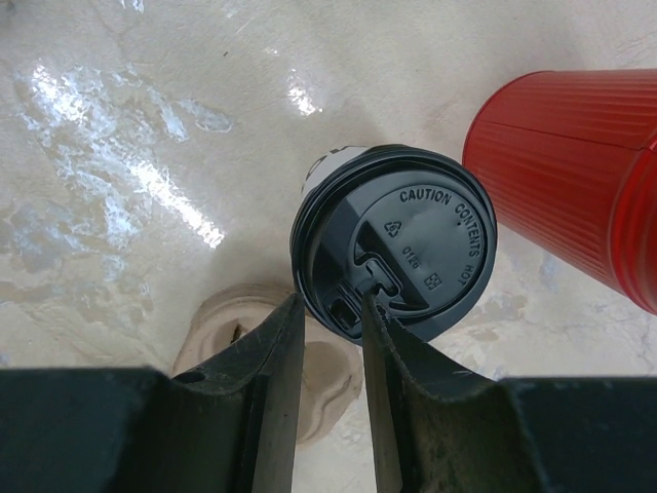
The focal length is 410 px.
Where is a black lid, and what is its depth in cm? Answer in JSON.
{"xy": [397, 226], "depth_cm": 15.4}
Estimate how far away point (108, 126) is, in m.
0.232
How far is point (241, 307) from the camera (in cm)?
22.0
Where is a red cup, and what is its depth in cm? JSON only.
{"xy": [562, 143], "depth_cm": 18.6}
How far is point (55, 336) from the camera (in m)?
0.277
